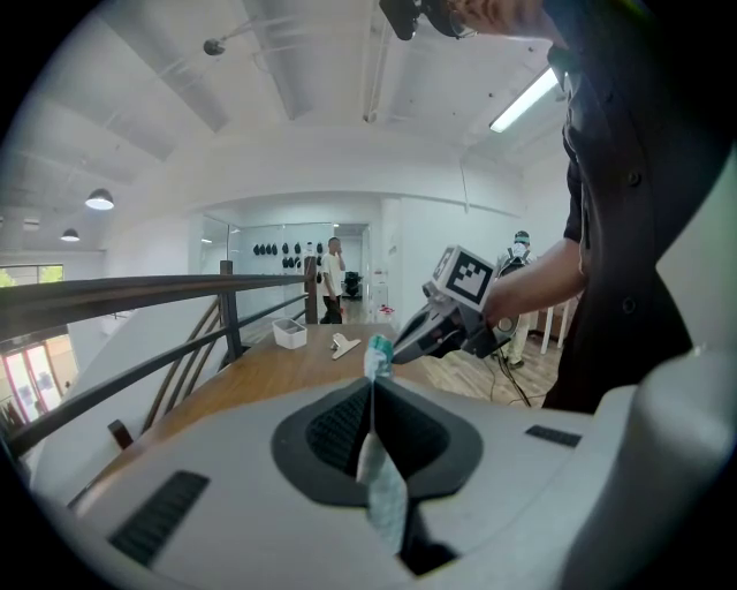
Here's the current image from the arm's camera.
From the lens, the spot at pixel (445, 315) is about 21 cm away.
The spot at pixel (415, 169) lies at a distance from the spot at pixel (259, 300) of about 421 cm.
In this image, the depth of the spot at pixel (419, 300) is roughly 239 cm.
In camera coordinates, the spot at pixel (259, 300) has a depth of 381 cm.
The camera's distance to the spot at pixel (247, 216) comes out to 364 cm.
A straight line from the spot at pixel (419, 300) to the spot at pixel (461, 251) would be 228 cm long.
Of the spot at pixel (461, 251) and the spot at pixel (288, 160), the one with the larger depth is the spot at pixel (288, 160).
